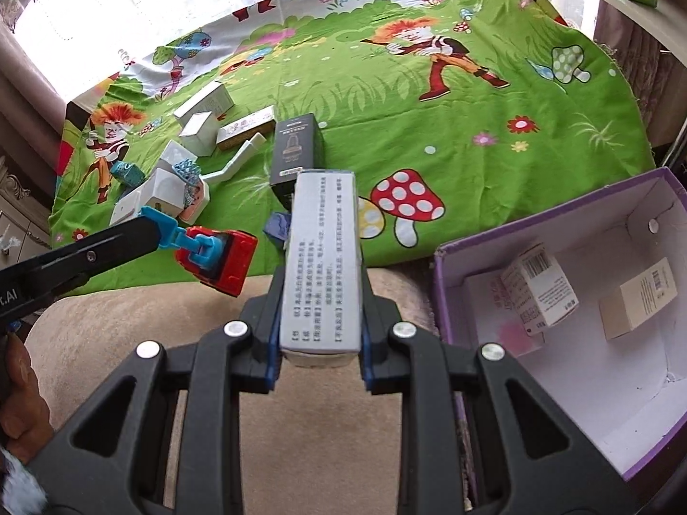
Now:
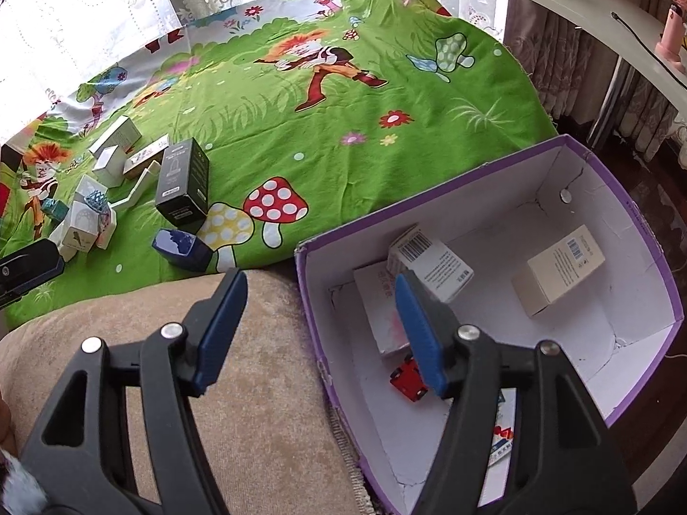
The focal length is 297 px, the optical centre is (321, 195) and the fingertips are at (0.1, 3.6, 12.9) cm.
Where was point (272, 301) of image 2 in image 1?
[407, 307]
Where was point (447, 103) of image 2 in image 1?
[570, 117]
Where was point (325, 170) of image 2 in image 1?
[461, 169]
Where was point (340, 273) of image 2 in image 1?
[452, 278]
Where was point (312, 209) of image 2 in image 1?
[449, 210]
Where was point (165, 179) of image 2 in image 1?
[282, 156]
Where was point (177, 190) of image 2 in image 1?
[299, 170]
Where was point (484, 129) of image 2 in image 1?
[602, 150]
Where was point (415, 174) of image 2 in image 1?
[547, 187]
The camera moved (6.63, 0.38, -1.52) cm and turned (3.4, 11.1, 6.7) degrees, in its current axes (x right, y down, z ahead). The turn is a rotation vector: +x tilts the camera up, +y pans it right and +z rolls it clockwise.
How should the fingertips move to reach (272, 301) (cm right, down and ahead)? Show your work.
Same point in image 1: (407, 307)
Lens distortion: too large to triangulate
Depth by eye: about 20.2 cm
Right of the camera: about -3.6 cm
Down from the camera: about 7.7 cm
Offset = (right, down, depth) - fingertips = (-3.6, 7.7, 20.2) - (0.1, 3.6, 12.9) = (-3.7, 4.1, 7.3) cm
Between the fingers? no
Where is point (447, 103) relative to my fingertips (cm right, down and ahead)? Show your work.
Same point in image 1: (570, 117)
Lens distortion: too large to triangulate
Depth by eye: about 28.2 cm
Right of the camera: about 13.3 cm
Down from the camera: about -9.7 cm
Offset = (right, down, depth) - fingertips = (13.3, -9.7, 28.2) - (0.1, 3.6, 12.9) = (13.2, -13.3, 15.3) cm
Between the fingers? no
